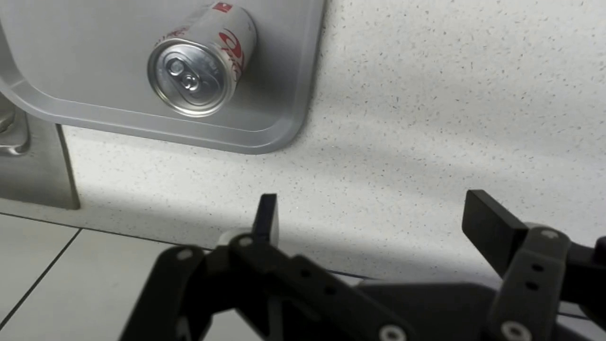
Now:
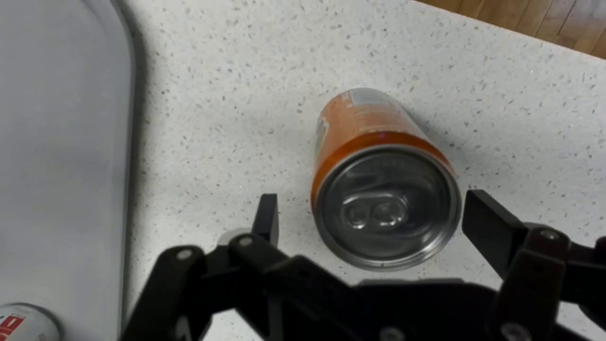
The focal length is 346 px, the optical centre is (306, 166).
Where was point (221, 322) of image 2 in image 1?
[415, 13]
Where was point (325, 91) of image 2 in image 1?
out of view
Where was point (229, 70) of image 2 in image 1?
out of view
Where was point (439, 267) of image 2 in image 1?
out of view
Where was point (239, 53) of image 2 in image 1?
out of view
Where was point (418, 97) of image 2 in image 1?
out of view
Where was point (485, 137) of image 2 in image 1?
out of view
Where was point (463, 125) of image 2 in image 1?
out of view
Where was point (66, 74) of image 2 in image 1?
out of view
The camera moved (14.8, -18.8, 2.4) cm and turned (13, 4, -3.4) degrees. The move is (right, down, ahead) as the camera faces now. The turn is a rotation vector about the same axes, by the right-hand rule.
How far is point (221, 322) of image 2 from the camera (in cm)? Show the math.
Match in image 1: (415, 13)
Lens distortion: small
Corrected for the turn = (415, 13) rotated by (-13, -4, 3.4) degrees = (389, 107)
Parallax in y = 107 − 322 = -215 px
Pixels from centre = 107 − 166 = -59 px
Depth = (focal length × move down − pixels from centre × move ahead) / parallax = (346 × (-18.8) − (-59) × 2.4) / (-215) = (-6504.8 − (-141.6)) / (-215) = -6363.2 / (-215) = 29.6 cm
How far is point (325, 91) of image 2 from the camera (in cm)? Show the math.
Match in image 1: out of view, so can't triangulate
Depth by eye ≈ 21.5 cm
